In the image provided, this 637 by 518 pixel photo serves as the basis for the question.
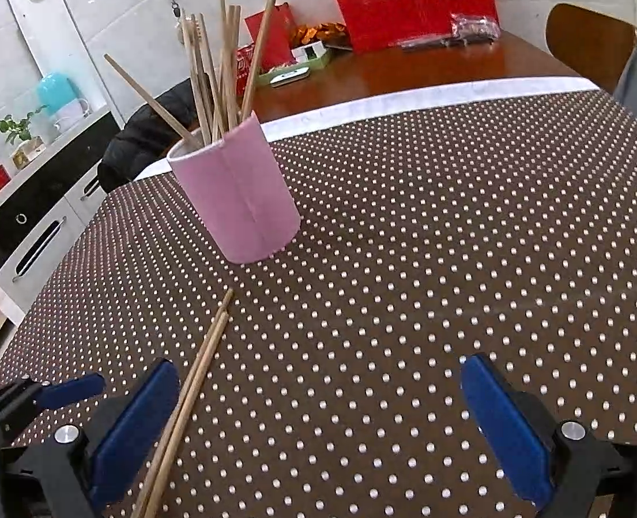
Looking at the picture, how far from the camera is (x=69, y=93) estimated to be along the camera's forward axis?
3.806ft

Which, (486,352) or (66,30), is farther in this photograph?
(66,30)

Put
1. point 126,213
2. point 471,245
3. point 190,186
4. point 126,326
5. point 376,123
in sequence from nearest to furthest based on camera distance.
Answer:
1. point 471,245
2. point 190,186
3. point 126,326
4. point 376,123
5. point 126,213

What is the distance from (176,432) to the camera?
195 mm

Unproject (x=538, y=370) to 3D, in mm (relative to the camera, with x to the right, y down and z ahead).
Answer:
(115, 58, 154)

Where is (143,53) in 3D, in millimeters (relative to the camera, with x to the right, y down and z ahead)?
(-686, -799, 1100)

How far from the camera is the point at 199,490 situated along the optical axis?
0.165 m

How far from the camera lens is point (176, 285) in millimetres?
316

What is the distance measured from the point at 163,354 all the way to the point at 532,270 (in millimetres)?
274

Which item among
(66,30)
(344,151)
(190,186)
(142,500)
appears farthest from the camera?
(66,30)

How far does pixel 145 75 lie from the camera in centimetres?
117.1

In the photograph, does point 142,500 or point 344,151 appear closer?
point 142,500

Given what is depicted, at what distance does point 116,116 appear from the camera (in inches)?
51.27

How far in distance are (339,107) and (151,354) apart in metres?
0.428

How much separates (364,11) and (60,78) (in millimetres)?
1315

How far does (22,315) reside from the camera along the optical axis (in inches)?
34.60

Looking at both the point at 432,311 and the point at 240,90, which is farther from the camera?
the point at 240,90

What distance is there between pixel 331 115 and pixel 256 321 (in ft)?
1.174

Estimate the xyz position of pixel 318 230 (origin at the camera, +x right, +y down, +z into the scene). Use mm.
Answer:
(0, -24, 304)

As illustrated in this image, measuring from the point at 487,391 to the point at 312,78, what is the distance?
0.801m

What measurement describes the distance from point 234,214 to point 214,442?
0.548 feet

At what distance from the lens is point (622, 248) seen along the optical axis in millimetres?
178

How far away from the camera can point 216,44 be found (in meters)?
1.054
